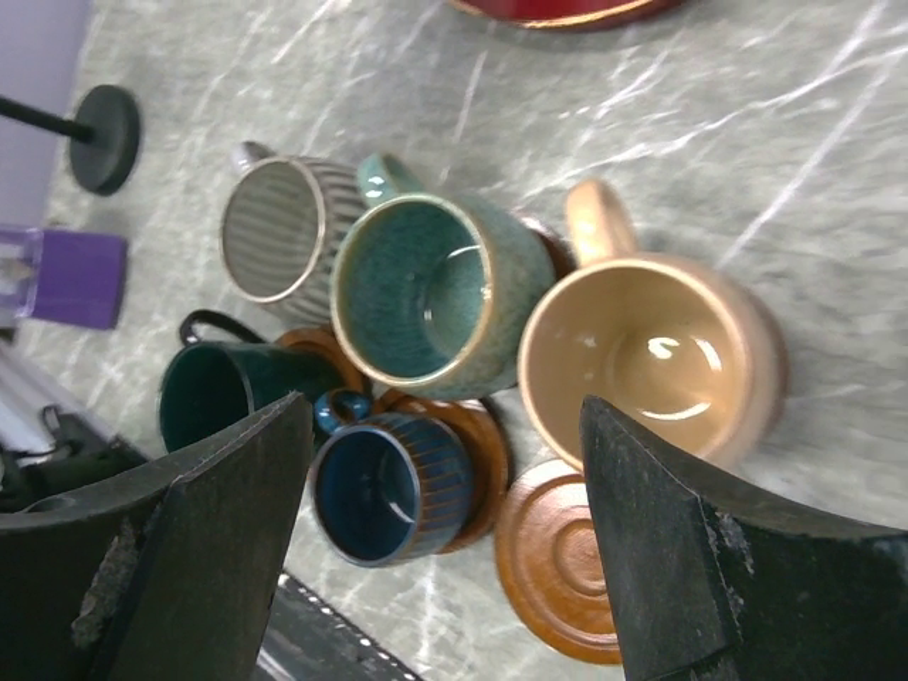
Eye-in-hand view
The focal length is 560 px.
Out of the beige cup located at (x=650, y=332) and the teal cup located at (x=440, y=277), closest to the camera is the beige cup.
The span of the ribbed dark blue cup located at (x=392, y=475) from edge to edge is 9.1 cm.
